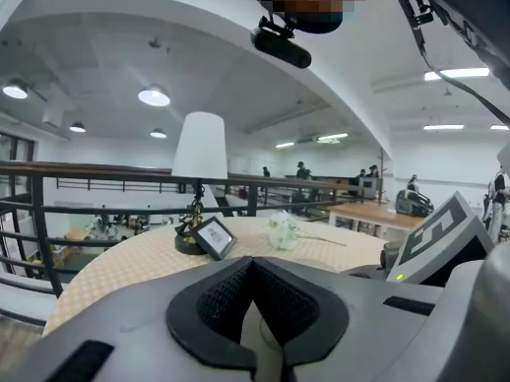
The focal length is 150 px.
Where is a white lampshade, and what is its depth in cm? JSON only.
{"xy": [200, 156], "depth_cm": 34.3}
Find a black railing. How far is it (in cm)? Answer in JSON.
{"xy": [134, 177], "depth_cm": 62.5}
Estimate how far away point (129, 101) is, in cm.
306.3
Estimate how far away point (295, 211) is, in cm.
383.4
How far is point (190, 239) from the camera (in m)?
0.372
